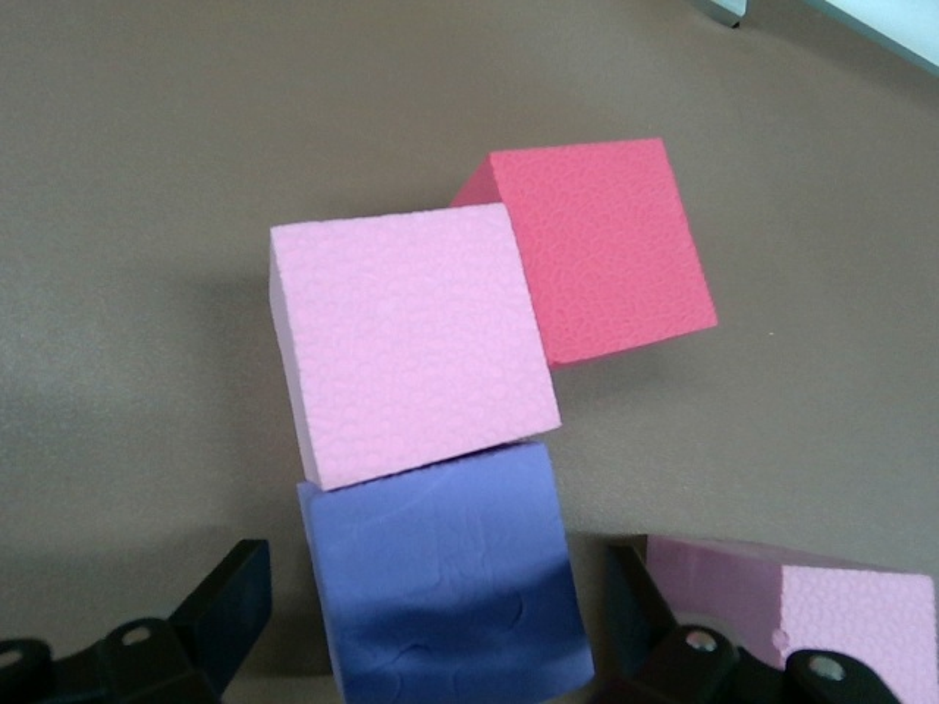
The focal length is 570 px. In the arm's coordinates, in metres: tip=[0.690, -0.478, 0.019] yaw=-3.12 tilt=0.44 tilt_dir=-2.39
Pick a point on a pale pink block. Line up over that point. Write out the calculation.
Pale pink block: pixel (787, 602)
Going straight down, the gripper lands at: (438, 573)
Gap right in the picture ≈ 0.088 m
Gap up in the picture ≈ -0.008 m
Picture right, in the arm's axes = (cos(yaw), sin(yaw)) = (cos(-3.12), sin(-3.12)) = (-1.000, -0.022)
Picture up, in the arm's axes = (-sin(yaw), cos(yaw)) = (0.022, -1.000)
Move = gap right × picture right + gap up × picture up = 0.088 × (-1.000, -0.022) + (-0.008) × (0.022, -1.000) = (-0.088, 0.006) m
Target = tip + move = (0.690, -0.478) + (-0.088, 0.006) = (0.602, -0.472) m
Length of the move = √((-0.088)² + 0.006²) = 0.088 m
Lined up before moving (within 0.02 m)? 0.088 ≥ 0.02, so no
